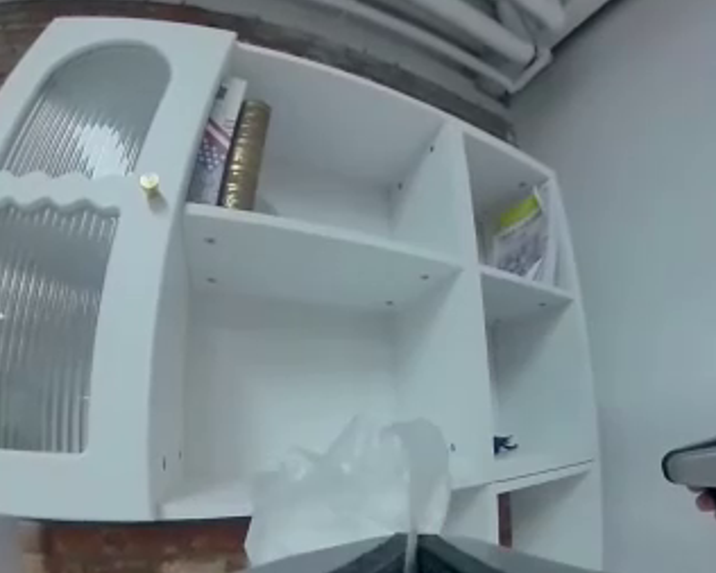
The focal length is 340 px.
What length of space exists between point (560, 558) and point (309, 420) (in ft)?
1.922

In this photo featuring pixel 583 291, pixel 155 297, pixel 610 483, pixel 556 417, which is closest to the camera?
pixel 155 297

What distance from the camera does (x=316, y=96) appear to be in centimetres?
59.6

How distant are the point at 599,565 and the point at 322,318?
71.9 cm

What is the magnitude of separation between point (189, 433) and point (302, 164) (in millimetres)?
570

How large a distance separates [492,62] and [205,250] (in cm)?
122.6

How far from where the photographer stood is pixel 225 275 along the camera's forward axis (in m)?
0.530

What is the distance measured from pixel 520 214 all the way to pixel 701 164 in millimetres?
568

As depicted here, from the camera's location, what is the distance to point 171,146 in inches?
15.04

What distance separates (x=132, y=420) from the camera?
0.269m

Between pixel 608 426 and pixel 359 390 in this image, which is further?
pixel 608 426

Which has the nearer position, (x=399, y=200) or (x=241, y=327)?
(x=241, y=327)

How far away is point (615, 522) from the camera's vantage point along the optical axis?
2.070 ft

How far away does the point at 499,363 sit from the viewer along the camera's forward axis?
74.7 centimetres

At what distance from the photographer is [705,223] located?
63.4cm

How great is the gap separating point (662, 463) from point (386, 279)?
44.7 cm

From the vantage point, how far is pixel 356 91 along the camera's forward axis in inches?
23.17

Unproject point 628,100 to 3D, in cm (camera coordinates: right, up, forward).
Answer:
(83.5, 66.1, 89.1)

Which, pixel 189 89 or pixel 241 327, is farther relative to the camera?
pixel 241 327

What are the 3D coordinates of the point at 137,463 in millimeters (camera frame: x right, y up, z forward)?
(-203, -145, 255)

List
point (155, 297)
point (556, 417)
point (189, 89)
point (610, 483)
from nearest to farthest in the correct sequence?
point (155, 297)
point (189, 89)
point (556, 417)
point (610, 483)

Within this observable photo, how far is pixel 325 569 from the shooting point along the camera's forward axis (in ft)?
0.217

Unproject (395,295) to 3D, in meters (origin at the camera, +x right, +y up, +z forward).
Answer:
(0.066, -0.015, 0.616)
